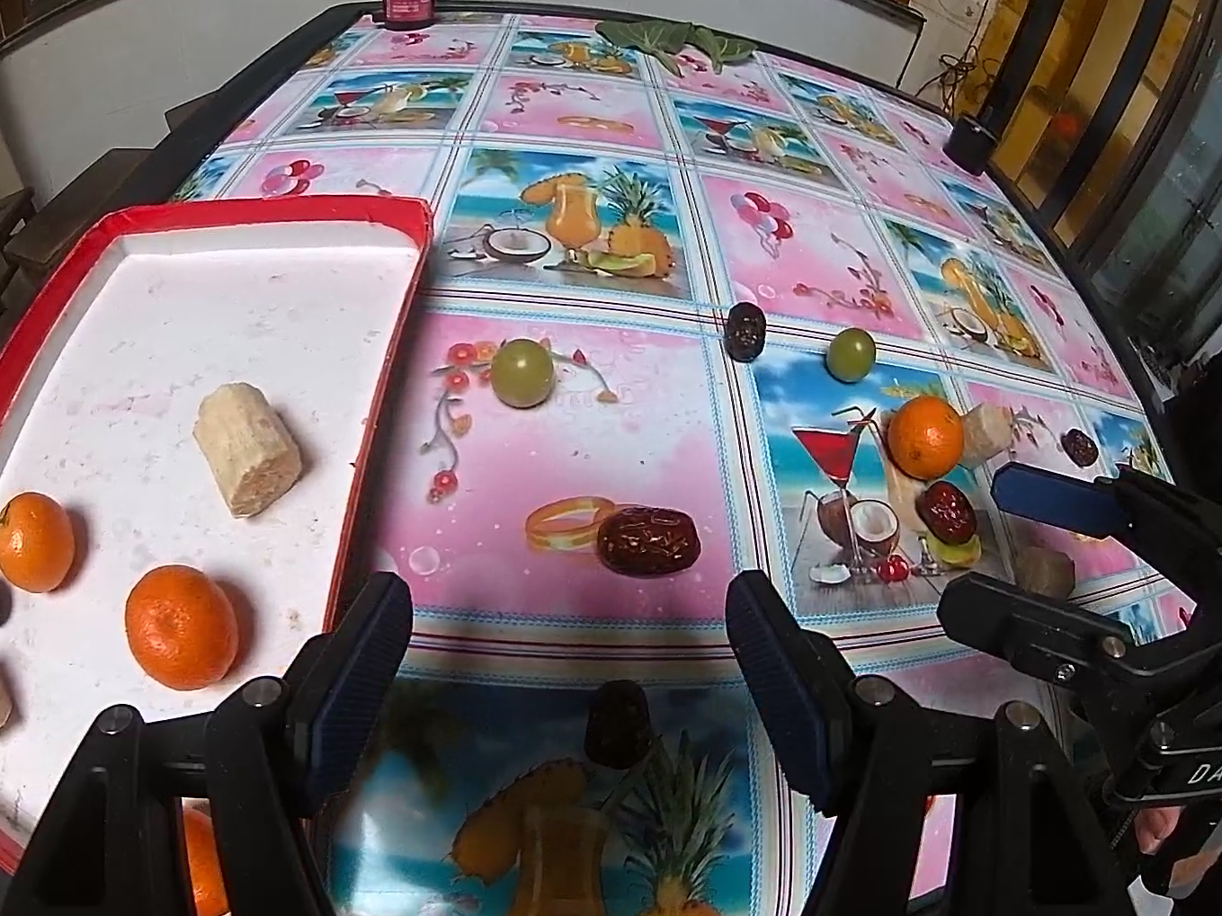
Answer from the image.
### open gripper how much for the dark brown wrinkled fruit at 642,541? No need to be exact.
About 2 cm, judging by the image.

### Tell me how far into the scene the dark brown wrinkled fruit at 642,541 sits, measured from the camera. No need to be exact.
The camera is 17 cm from the dark brown wrinkled fruit at 642,541.

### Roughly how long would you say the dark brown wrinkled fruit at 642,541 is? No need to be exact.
It's 3 cm long.

